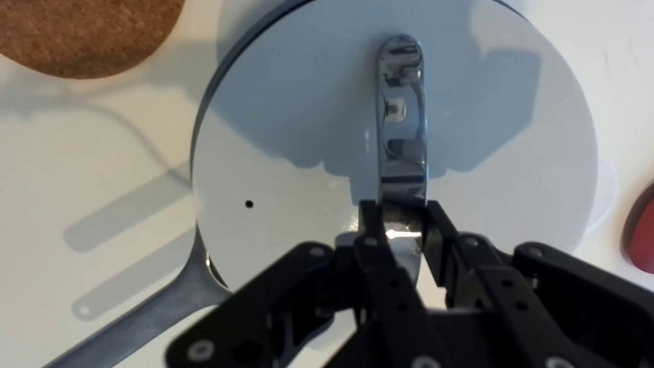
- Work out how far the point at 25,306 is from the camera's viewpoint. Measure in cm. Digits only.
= 36.2
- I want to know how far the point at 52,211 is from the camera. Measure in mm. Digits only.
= 327
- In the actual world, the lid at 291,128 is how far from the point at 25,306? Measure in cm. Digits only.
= 36.0
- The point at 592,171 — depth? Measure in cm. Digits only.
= 18.9
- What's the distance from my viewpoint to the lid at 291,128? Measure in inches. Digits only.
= 7.1
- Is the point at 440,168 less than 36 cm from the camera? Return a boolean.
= true
